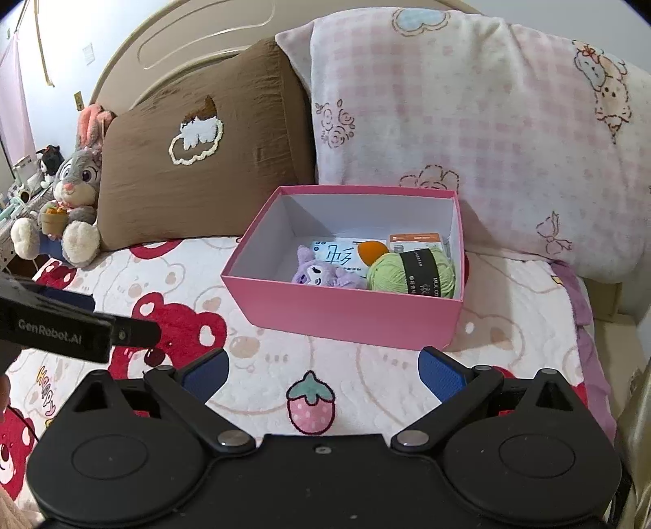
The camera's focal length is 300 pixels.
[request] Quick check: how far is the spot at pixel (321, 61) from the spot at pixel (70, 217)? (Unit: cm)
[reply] approx 75.3 centimetres
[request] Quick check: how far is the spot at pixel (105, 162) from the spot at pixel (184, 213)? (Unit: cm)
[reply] approx 35.7 centimetres
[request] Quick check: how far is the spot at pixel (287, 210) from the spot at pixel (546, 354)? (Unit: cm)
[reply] approx 46.4 centimetres
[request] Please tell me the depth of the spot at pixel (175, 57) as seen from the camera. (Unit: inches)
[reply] Estimated at 19.2 inches.
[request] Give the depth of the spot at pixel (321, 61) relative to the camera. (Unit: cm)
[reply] It's 35.7 centimetres away.
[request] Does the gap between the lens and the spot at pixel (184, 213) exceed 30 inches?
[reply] No
